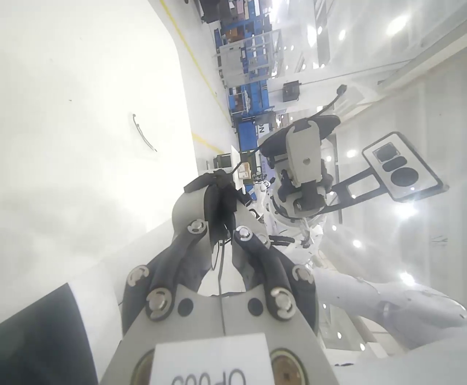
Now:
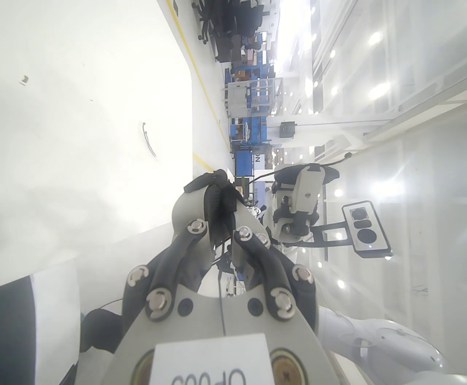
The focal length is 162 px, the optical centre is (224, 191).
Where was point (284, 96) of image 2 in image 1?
[284, 51]
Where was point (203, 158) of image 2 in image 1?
[203, 136]
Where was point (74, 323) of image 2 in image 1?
[114, 310]
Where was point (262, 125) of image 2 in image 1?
[263, 91]
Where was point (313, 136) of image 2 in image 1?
[321, 94]
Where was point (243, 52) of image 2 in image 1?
[231, 5]
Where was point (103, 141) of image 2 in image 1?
[94, 143]
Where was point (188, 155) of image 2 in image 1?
[188, 140]
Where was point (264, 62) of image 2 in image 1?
[257, 14]
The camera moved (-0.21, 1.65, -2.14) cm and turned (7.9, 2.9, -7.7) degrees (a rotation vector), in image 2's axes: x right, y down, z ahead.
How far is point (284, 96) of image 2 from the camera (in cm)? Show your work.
Same point in image 1: (284, 51)
Lens distortion: small
Corrected for the turn = (284, 51) rotated by (-7.9, -2.9, 7.7) degrees = (284, 95)
Parallax in y = 95 - 96 = -1 px, too small to triangulate
Depth ≈ 568.5 cm
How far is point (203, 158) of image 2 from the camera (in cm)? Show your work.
Same point in image 1: (203, 136)
Lens distortion: small
Corrected for the turn = (203, 136) rotated by (-7.9, -2.9, 7.7) degrees = (201, 157)
Parallax in x = 201 - 203 = -2 px, too small to triangulate
Depth ≈ 314.2 cm
